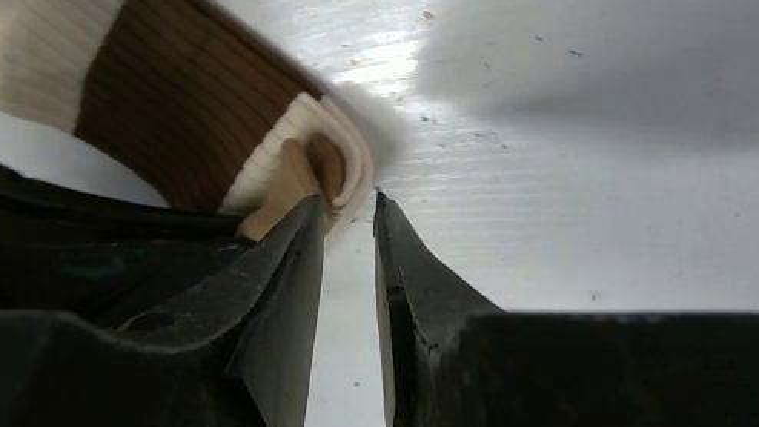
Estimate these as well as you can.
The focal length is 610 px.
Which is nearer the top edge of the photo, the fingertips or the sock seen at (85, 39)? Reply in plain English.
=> The sock seen at (85, 39) is closer to the top edge than the fingertips.
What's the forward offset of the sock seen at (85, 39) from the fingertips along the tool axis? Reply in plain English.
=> That'd be 7.6 cm.
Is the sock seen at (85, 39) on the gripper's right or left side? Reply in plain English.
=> Confirmed: left.
